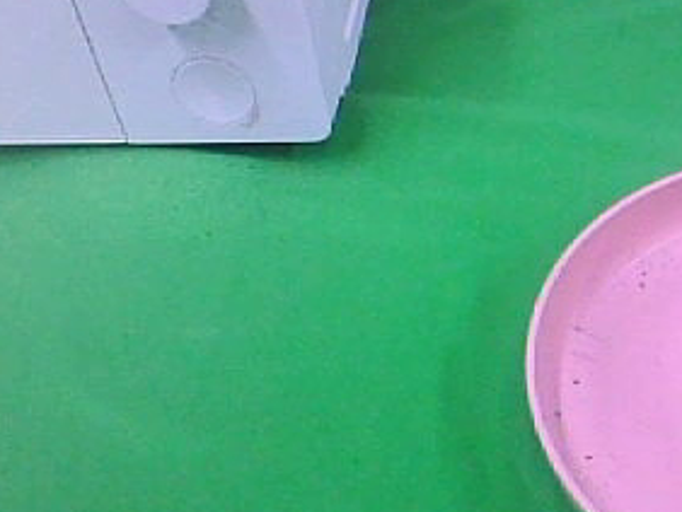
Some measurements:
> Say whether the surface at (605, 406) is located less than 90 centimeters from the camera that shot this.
Yes.
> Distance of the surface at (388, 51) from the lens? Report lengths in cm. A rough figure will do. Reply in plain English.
Roughly 60 centimeters from the viewpoint.
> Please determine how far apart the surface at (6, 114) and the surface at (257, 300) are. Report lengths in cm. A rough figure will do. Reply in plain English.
The distance is about 15 centimeters.
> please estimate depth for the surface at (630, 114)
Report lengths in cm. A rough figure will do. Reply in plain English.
The camera is 54 centimeters from the surface at (630, 114).
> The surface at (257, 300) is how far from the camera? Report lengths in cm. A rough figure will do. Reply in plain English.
Approximately 50 centimeters.
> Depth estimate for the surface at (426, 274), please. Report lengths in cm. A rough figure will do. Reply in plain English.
It's about 49 centimeters away.
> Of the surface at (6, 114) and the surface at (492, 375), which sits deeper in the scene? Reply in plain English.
The surface at (6, 114) is the more distant one.
